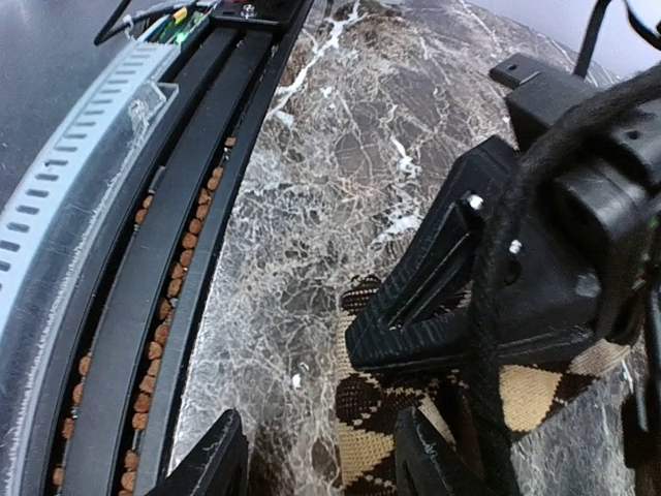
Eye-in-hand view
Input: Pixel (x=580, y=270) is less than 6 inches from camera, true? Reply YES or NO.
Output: YES
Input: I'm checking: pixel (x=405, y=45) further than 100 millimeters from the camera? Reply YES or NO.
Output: YES
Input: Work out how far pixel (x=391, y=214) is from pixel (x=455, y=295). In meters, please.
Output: Roughly 0.061 meters in a straight line.
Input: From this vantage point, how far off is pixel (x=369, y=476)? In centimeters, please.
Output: 9.6 centimeters from the camera.
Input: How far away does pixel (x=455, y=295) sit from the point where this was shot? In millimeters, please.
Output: Somewhere near 123 millimeters.
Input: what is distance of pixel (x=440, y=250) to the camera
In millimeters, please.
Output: Around 110 millimeters.
